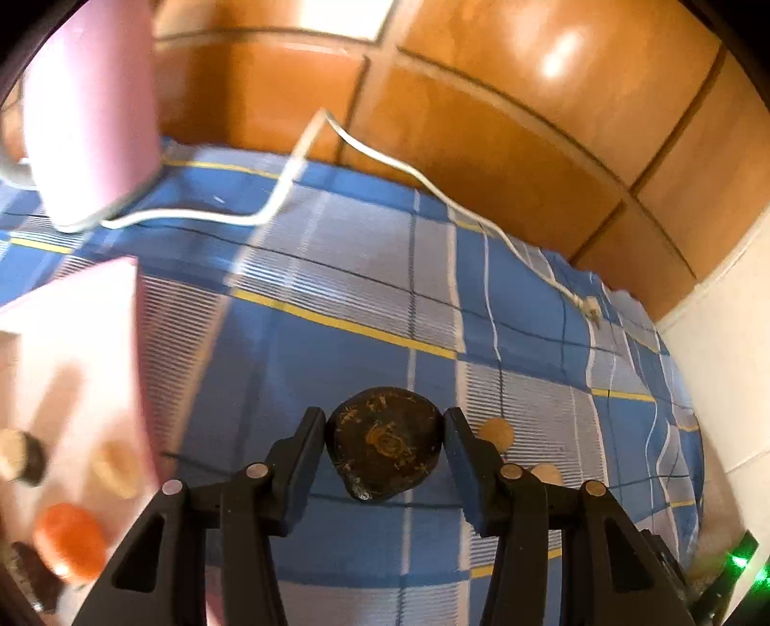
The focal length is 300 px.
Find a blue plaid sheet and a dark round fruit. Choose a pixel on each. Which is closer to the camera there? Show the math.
Blue plaid sheet: pixel (367, 285), depth: about 22.0 cm
Dark round fruit: pixel (386, 433), depth: about 10.9 cm
Depths: 10.9 < 22.0
Closer: dark round fruit
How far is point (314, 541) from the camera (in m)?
0.12
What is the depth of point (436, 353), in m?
0.21
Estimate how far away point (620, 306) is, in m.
0.41
